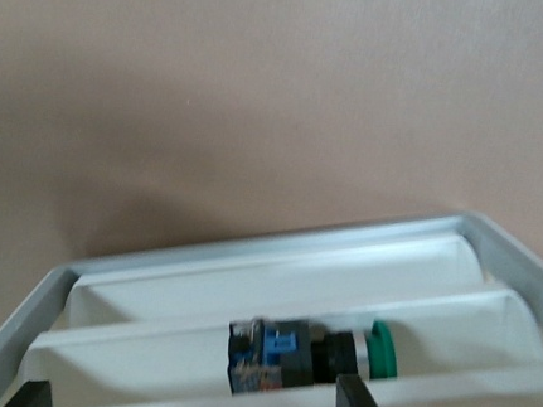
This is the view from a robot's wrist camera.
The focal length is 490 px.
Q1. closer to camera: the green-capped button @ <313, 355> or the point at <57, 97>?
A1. The green-capped button @ <313, 355>.

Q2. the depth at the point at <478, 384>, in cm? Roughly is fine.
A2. Approx. 18 cm.

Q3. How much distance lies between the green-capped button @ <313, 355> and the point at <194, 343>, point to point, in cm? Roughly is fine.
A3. Approx. 6 cm.

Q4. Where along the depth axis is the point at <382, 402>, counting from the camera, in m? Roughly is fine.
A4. Approx. 0.18 m.

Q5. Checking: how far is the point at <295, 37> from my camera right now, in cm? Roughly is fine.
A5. Approx. 28 cm.

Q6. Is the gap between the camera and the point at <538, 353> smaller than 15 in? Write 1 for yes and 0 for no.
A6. 1

